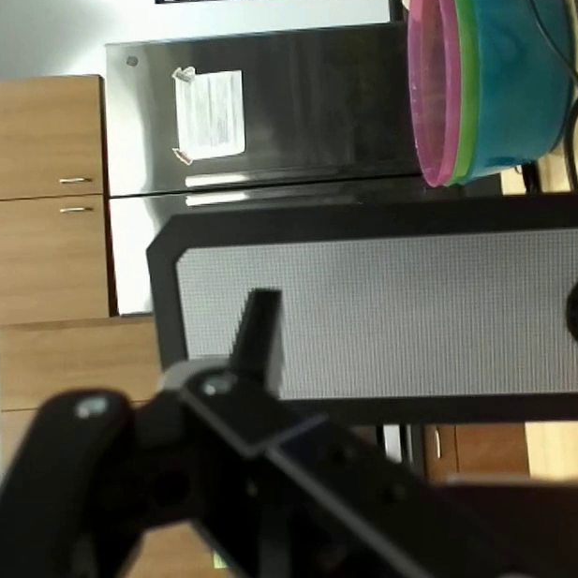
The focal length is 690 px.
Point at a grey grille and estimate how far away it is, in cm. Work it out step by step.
Position in the image: (422, 314)
Endpoints: (410, 237), (414, 396)
Apparent size = √((414 - 410)² + (396 - 237)²) = 159 px
Physical size ≈ 4.5 cm
Depth = focal length × physical size / apparent size = 690 × 4.5 / 159 = 19.5 cm
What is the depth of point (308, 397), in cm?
19.2
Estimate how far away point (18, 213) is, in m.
2.304
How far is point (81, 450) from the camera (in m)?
0.095
